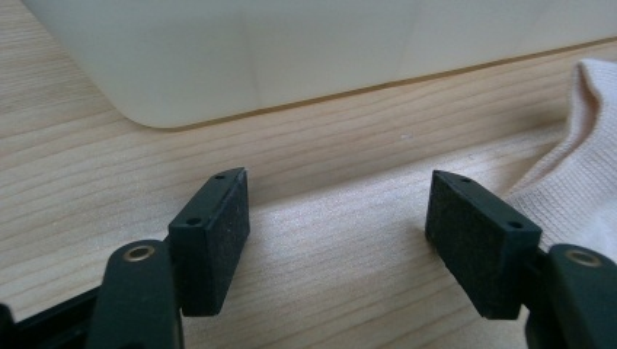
Is it more than 30 cm from the camera to pixel <162, 141>?
1: No
2: Yes
-> 1: No
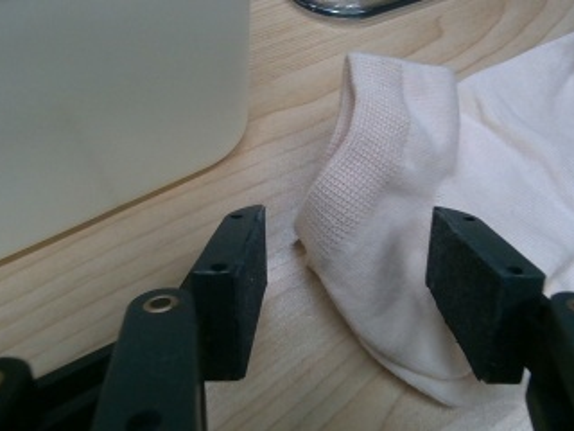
Is it more than 10 cm from the camera to pixel <483, 194>?
1: No
2: Yes
-> 2: Yes
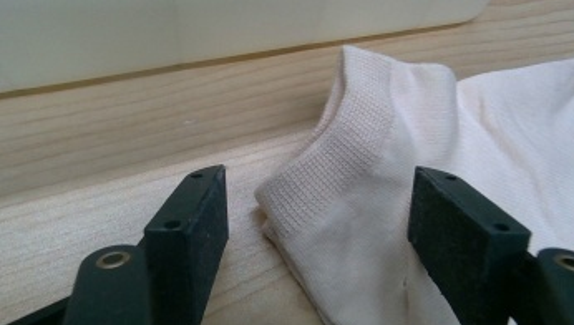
Is it more than 20 cm from the camera to the ribbed cuff at pixel <324, 179>?
1: No
2: Yes
-> 1: No
